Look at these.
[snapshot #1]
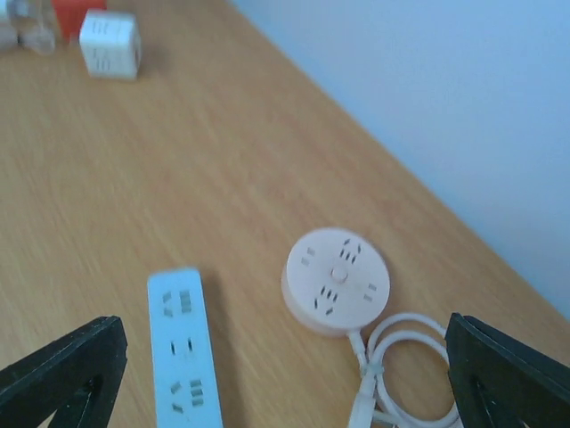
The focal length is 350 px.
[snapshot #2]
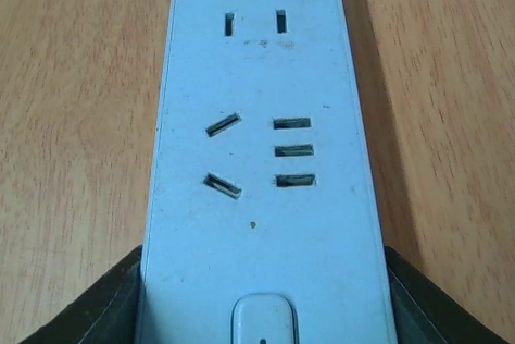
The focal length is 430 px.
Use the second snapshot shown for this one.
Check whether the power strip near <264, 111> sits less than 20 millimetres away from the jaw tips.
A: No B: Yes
A: No
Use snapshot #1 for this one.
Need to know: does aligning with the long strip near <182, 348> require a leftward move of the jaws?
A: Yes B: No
A: Yes
